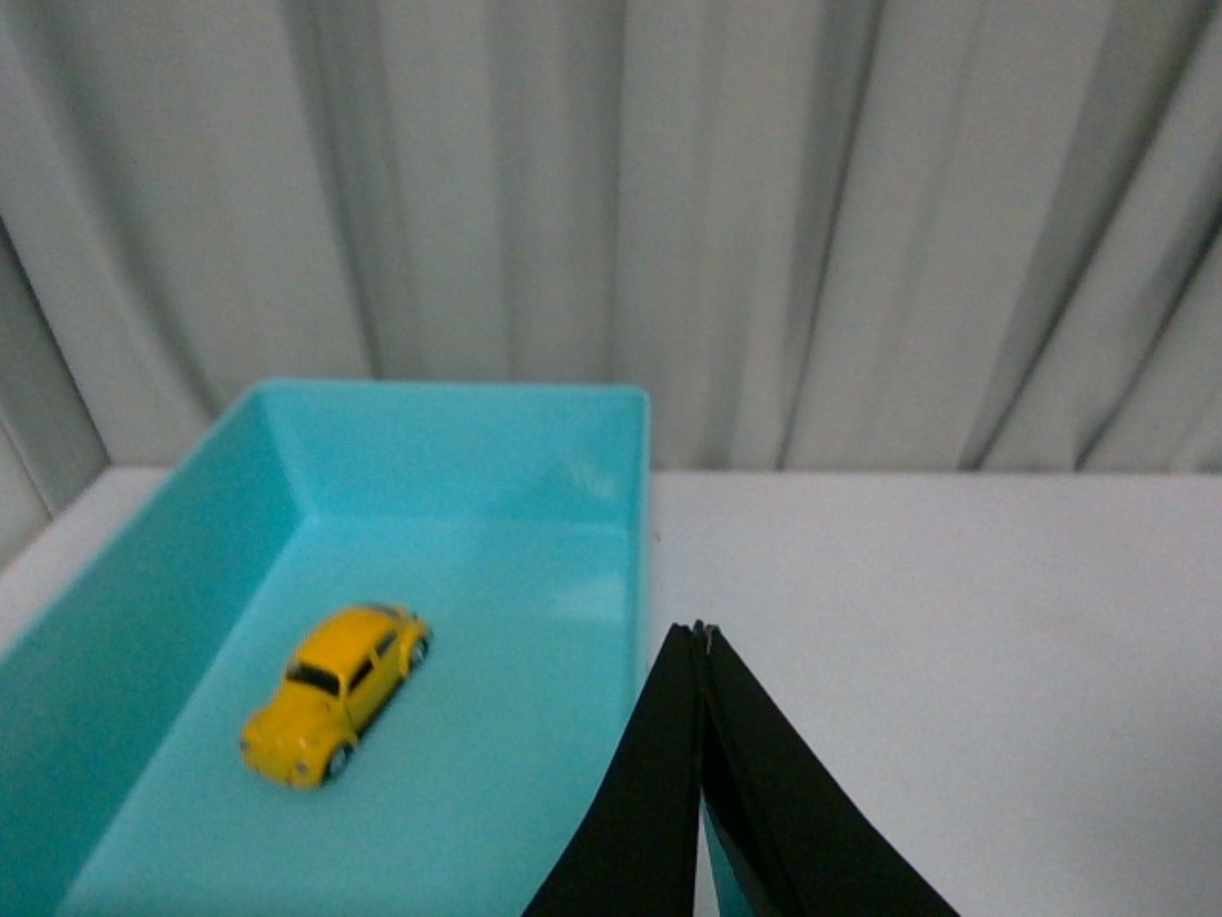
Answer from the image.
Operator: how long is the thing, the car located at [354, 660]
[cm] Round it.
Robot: 10 cm
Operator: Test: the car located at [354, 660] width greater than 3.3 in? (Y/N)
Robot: N
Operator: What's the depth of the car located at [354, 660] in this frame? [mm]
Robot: 358 mm
